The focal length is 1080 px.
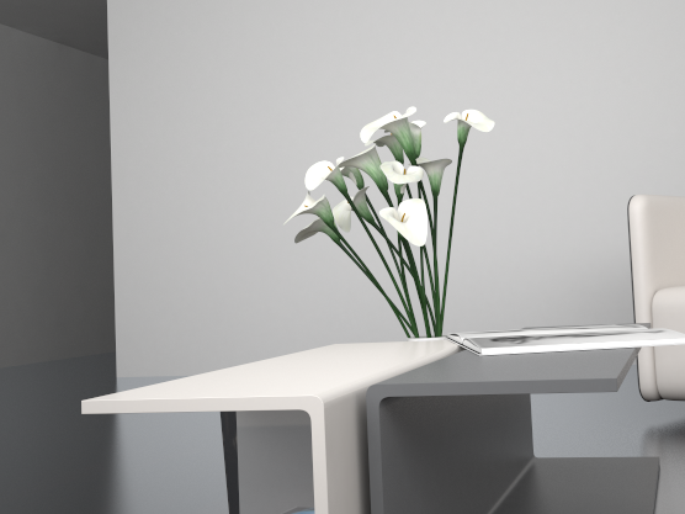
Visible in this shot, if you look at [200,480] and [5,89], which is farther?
[5,89]

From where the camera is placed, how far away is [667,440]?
2.74m

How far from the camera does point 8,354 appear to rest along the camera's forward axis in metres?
7.28

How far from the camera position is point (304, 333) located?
18.1 ft

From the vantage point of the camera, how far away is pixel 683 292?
305 cm

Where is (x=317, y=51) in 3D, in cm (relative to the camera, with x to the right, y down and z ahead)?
(-13, -105, 549)

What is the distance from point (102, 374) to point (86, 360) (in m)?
1.42

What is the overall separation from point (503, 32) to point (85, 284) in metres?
4.19

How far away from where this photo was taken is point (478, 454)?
188 centimetres

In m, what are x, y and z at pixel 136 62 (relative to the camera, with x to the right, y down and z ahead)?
(-1.10, -1.04, 5.85)

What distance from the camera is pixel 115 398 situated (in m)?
1.31

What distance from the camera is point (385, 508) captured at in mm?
1314

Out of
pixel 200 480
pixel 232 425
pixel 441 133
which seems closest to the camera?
pixel 232 425

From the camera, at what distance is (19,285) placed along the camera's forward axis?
24.3 ft

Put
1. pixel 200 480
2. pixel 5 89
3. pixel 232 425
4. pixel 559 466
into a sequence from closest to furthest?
pixel 232 425
pixel 559 466
pixel 200 480
pixel 5 89

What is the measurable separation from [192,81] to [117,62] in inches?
18.3

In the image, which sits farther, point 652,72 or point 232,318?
point 232,318

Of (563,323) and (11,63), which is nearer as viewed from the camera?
(563,323)

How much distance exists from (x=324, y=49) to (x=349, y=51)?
0.44ft

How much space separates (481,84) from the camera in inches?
205

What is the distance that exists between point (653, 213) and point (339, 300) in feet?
8.16

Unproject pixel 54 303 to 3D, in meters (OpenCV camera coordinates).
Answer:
(-2.00, 0.32, 7.78)

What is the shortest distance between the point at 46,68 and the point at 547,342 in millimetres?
6663
